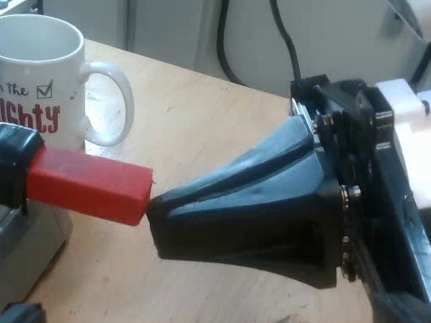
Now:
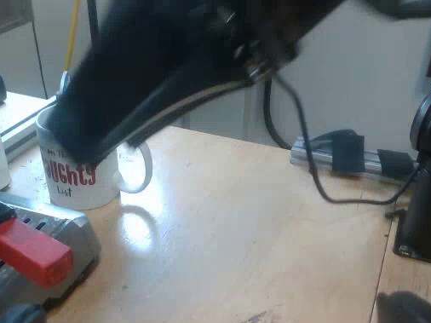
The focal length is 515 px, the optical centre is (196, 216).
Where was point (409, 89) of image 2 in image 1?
[375, 30]
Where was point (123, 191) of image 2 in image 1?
[91, 142]
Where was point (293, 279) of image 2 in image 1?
hidden
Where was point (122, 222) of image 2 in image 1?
hidden
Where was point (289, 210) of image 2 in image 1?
hidden
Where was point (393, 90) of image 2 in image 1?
[359, 30]
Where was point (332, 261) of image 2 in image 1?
hidden
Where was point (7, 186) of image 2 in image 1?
out of view
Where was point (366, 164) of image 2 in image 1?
hidden
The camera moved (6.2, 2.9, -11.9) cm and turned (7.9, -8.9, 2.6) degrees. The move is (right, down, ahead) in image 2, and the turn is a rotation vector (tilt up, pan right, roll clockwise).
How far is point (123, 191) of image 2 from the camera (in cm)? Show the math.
In image 1: (91, 142)
Lens distortion: small
Without the rotation = (91, 142) rotated by (-7.9, 8.9, -2.6) degrees = (172, 217)
Shift in x = 172 - 123 = 49 px
Pixels from centre = 172 - 196 = -24 px
Depth = (focal length * move right - pixels from centre * move ahead) / shift = (515 * 6.2 - (-24) * (-11.9)) / 49 = (3193 - 285.6) / 49 = 2907.4 / 49 = 59.3 cm
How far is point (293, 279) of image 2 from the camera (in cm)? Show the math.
In image 1: hidden, so can't triangulate
Depth by eye: about 48.3 cm
